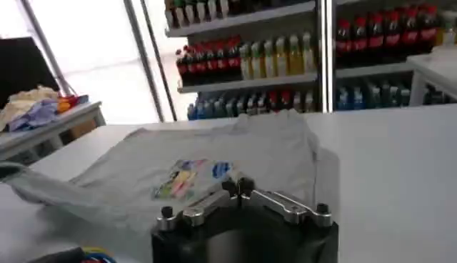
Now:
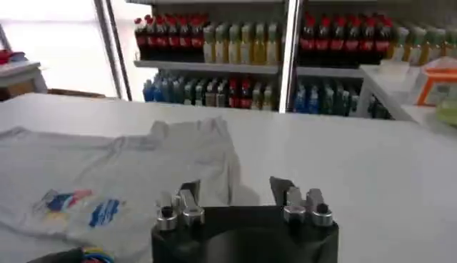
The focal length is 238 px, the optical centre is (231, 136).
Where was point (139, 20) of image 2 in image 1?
[179, 51]
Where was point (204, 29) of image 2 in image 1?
[240, 49]
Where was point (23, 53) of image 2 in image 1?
[86, 96]
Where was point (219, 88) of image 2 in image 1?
[259, 103]
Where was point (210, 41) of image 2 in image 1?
[246, 59]
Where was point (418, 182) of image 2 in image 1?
out of view
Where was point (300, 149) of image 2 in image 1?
[368, 142]
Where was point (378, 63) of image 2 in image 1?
[429, 52]
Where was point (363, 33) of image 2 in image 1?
[404, 25]
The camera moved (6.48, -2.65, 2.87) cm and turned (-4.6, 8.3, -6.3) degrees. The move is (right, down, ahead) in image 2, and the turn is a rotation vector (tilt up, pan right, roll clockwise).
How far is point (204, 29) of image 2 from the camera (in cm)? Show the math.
In image 1: (240, 49)
Lens distortion: small
Corrected for the turn = (240, 49) rotated by (4.6, -8.3, 6.3) degrees = (216, 26)
Disparity in x = 216 − 204 = 12 px
Pixels from centre = 216 − 231 = -15 px
Depth = (focal length × move right − pixels from centre × move ahead) ÷ disparity = (238 × 6.48 − (-15) × 2.87) ÷ 12 = (1542.24 − (-43.05)) ÷ 12 = 1585.29 ÷ 12 = 132.1 cm
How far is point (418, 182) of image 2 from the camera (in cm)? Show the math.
In image 1: out of view, so can't triangulate
Estimated depth ≈ 39.7 cm
